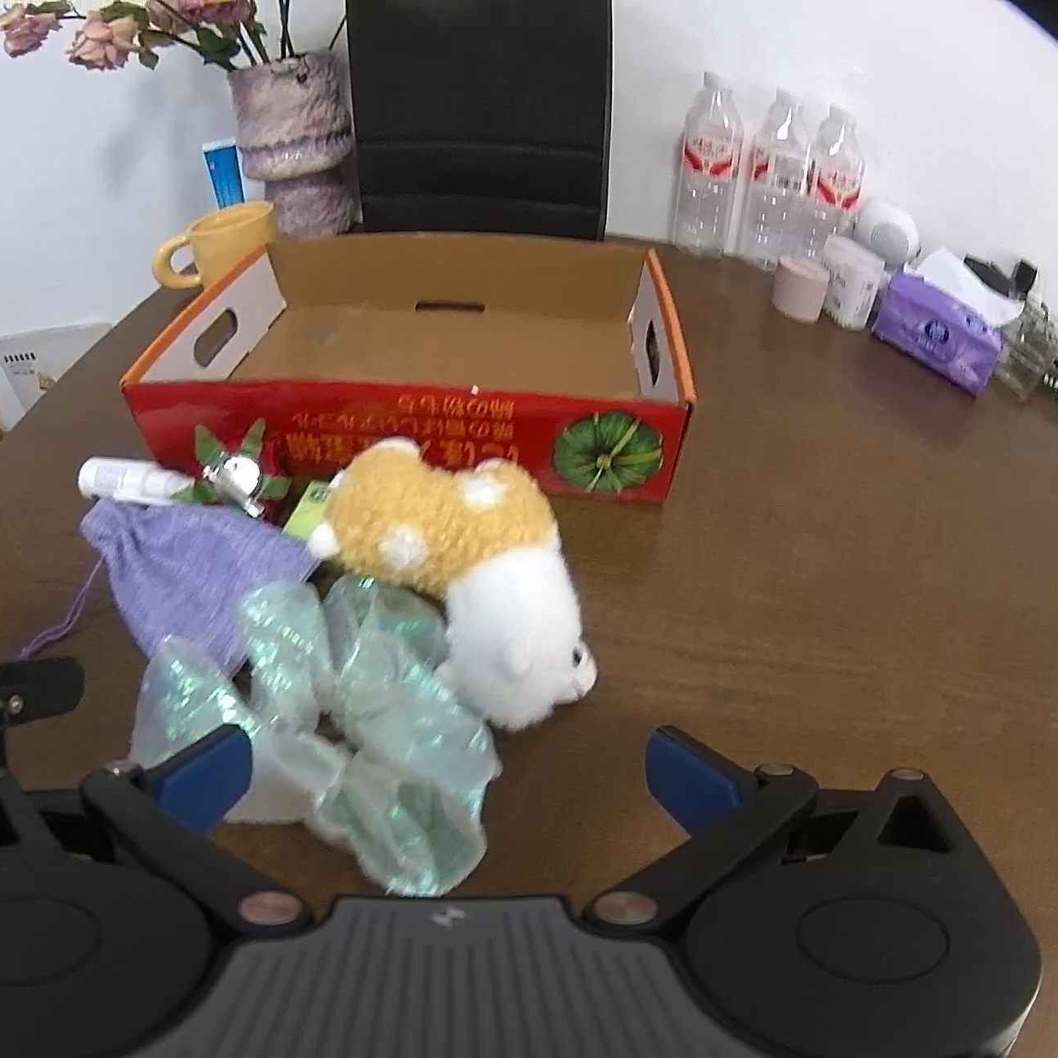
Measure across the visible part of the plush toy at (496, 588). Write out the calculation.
Real size: about 13.8 cm
Endpoints: (360, 455), (593, 683)
Apparent size = sqrt((593 - 360)^2 + (683 - 455)^2) = 326 px
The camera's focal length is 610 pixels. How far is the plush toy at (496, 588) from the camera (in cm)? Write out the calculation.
Depth = focal length * real size / apparent size = 610 * 13.8 / 326 = 25.8 cm
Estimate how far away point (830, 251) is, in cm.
45.2
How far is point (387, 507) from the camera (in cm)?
24.4
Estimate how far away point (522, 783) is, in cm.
24.0
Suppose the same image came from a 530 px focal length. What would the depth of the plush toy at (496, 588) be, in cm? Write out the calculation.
Depth = focal length * real size / apparent size = 530 * 13.8 / 326 = 22.4 cm
